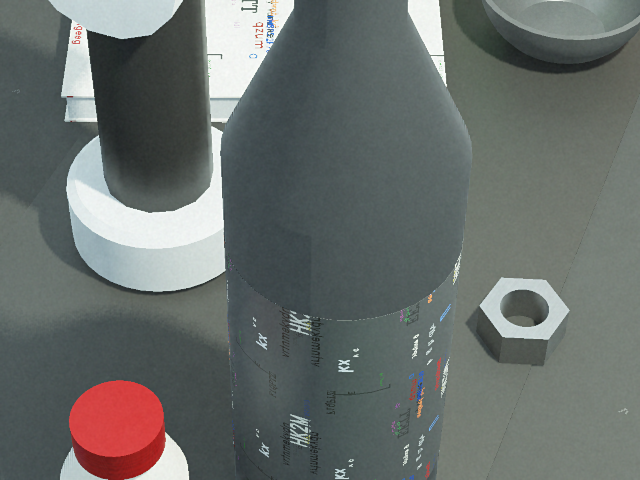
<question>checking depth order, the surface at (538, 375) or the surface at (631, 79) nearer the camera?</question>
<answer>the surface at (538, 375)</answer>
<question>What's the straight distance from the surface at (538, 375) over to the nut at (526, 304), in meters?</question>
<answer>around 0.032 meters</answer>
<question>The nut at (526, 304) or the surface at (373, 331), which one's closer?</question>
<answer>the surface at (373, 331)</answer>
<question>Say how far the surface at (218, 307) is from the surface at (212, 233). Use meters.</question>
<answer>around 0.034 meters</answer>
